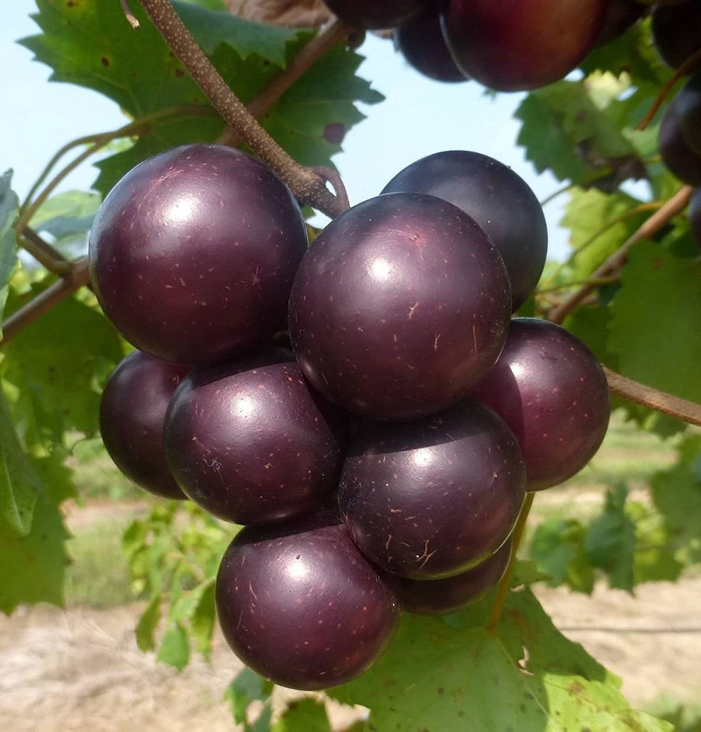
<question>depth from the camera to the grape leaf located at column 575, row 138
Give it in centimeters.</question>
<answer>It's roughly 25 centimeters from the lens.</answer>
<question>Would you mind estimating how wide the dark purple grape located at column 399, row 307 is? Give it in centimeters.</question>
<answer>Around 3 centimeters, I'd say.</answer>
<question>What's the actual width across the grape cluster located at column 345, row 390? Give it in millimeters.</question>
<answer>67 millimeters</answer>
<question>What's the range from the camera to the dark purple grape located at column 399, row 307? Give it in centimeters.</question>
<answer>About 14 centimeters from the camera.</answer>
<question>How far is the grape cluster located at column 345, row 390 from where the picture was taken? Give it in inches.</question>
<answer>Roughly 6 inches from the viewpoint.</answer>
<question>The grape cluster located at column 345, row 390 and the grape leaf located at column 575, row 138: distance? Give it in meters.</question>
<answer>Straight line: 0.13 meters.</answer>
